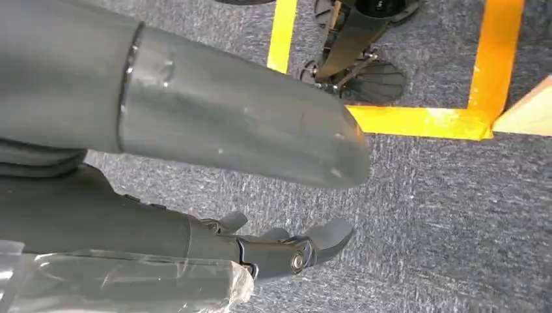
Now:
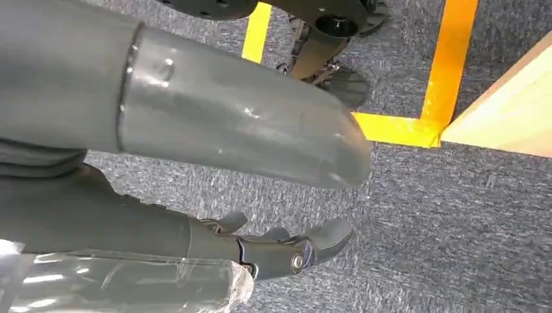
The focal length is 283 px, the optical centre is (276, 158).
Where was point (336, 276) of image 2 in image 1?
[380, 284]
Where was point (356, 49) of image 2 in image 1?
[389, 39]
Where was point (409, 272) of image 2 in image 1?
[464, 279]
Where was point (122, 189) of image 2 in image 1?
[154, 198]
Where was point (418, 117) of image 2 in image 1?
[465, 106]
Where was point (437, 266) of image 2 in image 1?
[498, 272]
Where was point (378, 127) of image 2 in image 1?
[419, 121]
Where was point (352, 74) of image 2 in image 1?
[386, 66]
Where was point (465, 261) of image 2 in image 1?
[533, 267]
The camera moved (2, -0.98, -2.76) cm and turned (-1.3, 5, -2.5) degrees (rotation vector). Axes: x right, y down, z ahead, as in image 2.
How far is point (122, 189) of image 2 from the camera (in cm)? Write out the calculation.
Match in image 1: (154, 198)
Lens distortion: small
Corrected for the turn = (154, 198) rotated by (1.3, -5, 2.5) degrees = (122, 187)
Shift in y = 187 − 189 = -2 px, too small to triangulate
Depth ≈ 89.4 cm
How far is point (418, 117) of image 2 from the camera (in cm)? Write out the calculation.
Match in image 1: (465, 106)
Lens distortion: small
Corrected for the turn = (465, 106) rotated by (1.3, -5, 2.5) degrees = (434, 110)
Shift in x = 434 − 418 = 16 px
Pixels from centre = 434 − 276 = 158 px
Depth = (focal length × move right − pixels from centre × move ahead) ÷ shift = (283 × 2 − 158 × (-2.76)) ÷ 16 = (566 − (-436.08)) ÷ 16 = 1002.08 ÷ 16 = 62.6 cm
